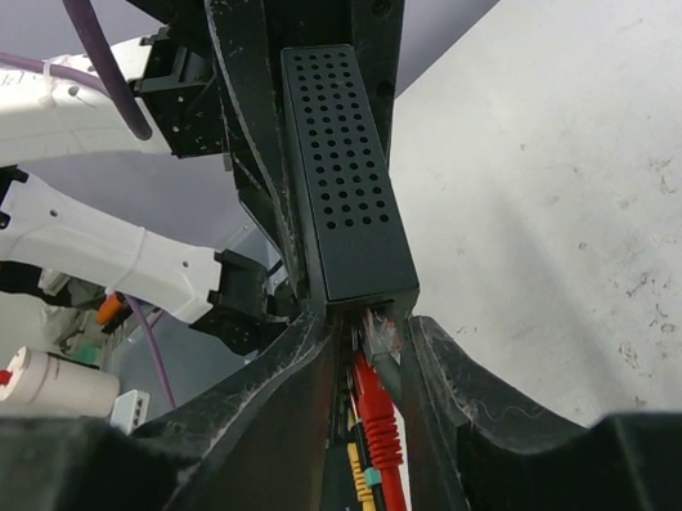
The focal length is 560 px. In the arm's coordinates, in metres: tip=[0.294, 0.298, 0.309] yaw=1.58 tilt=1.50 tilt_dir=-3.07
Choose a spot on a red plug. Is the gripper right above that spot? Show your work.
Red plug: pixel (380, 434)
Where the gripper would land: (366, 324)
Error right in the picture ~ -0.015 m (as if seen from straight overhead; perspective puts the point's pixel right of the landing spot)
Error up in the picture ~ -0.021 m
Picture right, in the arm's axes = (cos(yaw), sin(yaw)) = (cos(1.58), sin(1.58)) = (-0.009, 1.000)
Picture up, in the arm's axes = (-sin(yaw), cos(yaw)) = (-1.000, -0.009)
Move = error right * picture right + error up * picture up = -0.015 * (-0.009, 1.000) + (-0.021) * (-1.000, -0.009) = (0.021, -0.015) m
Target = tip + move = (0.294, 0.298) + (0.021, -0.015) = (0.315, 0.283) m
Distance to move = sqrt(0.021**2 + (-0.015)**2) = 0.026 m
Lined up (within 0.02 m)? 0.026 >= 0.02, so no
